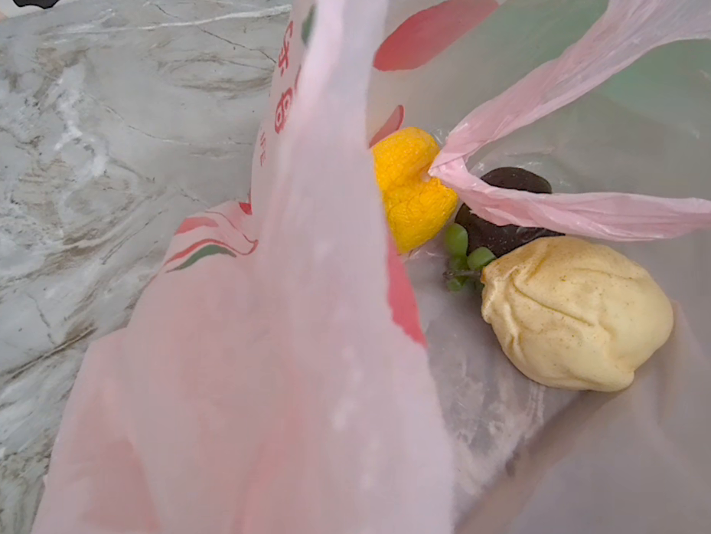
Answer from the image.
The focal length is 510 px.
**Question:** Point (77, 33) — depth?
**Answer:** Somewhere near 0.469m.

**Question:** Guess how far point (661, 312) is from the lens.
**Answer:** Looks like 0.264m.

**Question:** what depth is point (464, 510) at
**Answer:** Depth: 0.248m.

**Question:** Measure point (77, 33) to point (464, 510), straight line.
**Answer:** It comes to 0.494m.

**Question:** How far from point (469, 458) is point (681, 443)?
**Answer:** About 0.108m, straight-line.

